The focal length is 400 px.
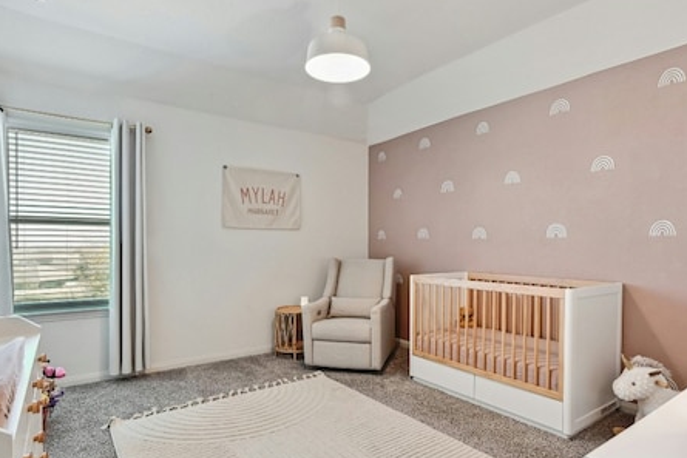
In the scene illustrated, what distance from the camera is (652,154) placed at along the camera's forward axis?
2.33 meters

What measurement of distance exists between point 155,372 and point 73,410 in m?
0.72

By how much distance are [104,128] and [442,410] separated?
129 inches

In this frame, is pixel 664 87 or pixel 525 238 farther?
pixel 525 238

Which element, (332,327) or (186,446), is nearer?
(186,446)

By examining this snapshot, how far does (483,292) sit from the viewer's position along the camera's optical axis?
276cm

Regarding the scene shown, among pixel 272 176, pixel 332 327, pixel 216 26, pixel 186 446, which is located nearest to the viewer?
pixel 186 446

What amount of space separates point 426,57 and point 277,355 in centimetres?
296

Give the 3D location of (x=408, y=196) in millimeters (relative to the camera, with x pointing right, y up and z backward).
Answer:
(668, 326, -4081)

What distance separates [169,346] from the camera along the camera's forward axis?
3.45 meters

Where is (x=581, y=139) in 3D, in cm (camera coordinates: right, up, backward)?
(161, 60, -267)

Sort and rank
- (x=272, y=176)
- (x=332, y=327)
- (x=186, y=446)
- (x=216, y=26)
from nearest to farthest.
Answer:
(x=186, y=446) < (x=216, y=26) < (x=332, y=327) < (x=272, y=176)

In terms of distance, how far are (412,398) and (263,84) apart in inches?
114

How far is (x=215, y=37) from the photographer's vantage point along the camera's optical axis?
2.94 meters

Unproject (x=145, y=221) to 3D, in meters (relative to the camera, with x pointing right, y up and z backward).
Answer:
(-1.58, 0.06, -3.32)

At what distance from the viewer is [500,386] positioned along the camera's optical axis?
248 cm

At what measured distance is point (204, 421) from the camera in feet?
7.95

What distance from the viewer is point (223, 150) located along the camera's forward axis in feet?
12.3

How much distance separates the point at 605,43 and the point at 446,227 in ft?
5.83

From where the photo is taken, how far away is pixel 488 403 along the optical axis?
2544 millimetres

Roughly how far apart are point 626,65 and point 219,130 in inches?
124

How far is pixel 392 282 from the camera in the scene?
384cm

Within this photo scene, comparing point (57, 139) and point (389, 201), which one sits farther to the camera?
point (389, 201)
